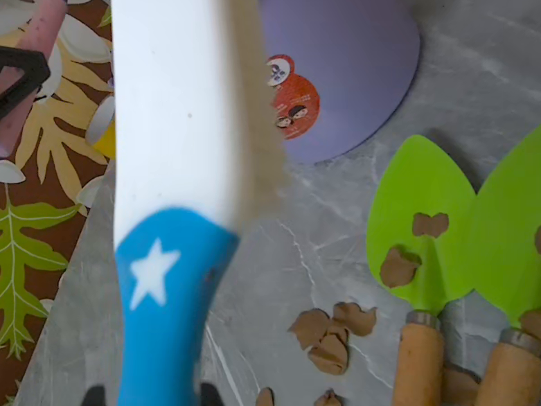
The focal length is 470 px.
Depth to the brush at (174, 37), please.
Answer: Approx. 10.2 cm
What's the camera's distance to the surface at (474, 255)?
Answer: Approx. 31.7 cm
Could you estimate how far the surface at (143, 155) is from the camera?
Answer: Approx. 9.8 cm
